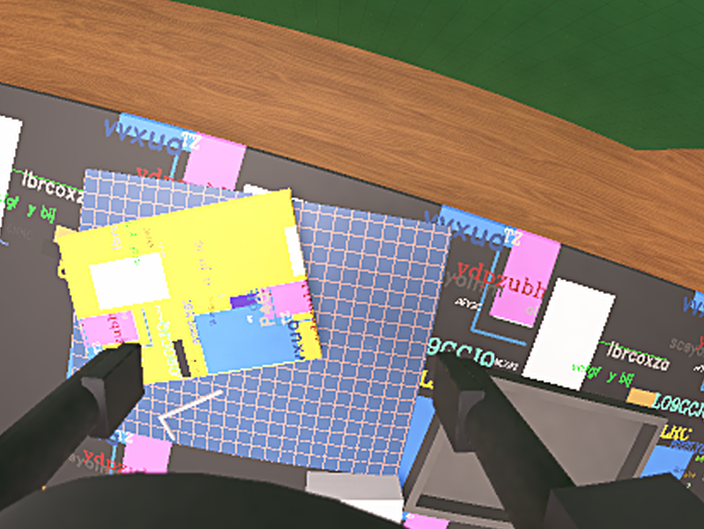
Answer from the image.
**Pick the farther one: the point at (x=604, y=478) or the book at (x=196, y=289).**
the point at (x=604, y=478)

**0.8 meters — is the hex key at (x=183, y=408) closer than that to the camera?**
yes

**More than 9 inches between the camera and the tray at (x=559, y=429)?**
yes

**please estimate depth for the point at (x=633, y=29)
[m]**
around 0.605 meters

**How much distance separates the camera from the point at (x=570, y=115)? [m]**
around 1.218 meters

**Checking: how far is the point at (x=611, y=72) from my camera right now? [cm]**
around 80.6 centimeters

